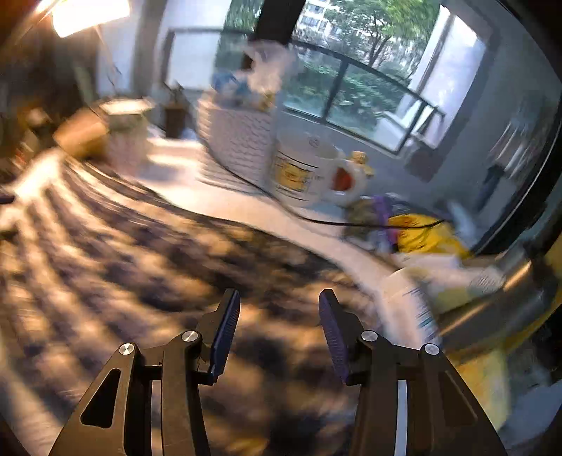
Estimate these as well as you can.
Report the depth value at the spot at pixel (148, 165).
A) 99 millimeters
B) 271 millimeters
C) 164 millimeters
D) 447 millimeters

B

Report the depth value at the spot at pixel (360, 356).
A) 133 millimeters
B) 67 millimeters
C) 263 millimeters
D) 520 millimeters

B

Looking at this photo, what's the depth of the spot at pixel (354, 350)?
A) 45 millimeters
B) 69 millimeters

B

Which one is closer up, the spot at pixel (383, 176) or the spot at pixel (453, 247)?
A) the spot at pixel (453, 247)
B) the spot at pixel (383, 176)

A

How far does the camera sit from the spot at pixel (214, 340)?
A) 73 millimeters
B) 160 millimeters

A

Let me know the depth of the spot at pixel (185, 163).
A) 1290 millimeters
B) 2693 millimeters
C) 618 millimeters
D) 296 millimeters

D

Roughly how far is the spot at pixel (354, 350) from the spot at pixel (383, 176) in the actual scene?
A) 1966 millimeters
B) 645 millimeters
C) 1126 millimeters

A

